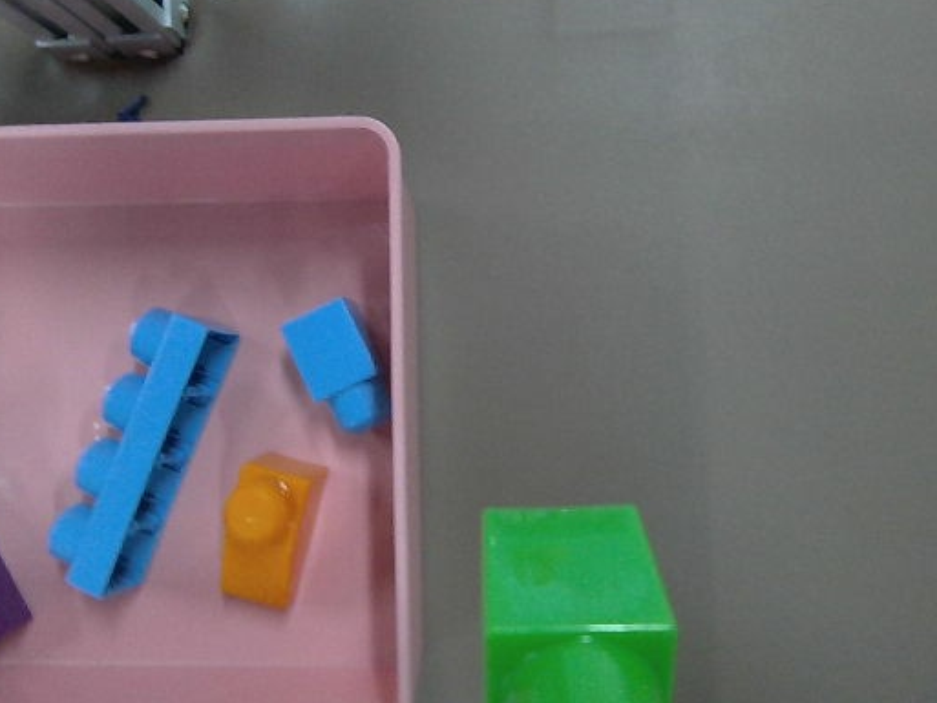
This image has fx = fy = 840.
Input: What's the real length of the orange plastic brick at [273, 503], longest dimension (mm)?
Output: 64 mm
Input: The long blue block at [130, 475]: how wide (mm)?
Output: 40 mm
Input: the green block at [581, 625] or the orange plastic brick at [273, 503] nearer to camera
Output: The green block
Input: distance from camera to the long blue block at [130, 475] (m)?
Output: 0.374 m
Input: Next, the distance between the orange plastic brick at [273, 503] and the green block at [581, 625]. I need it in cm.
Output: 24.5 cm
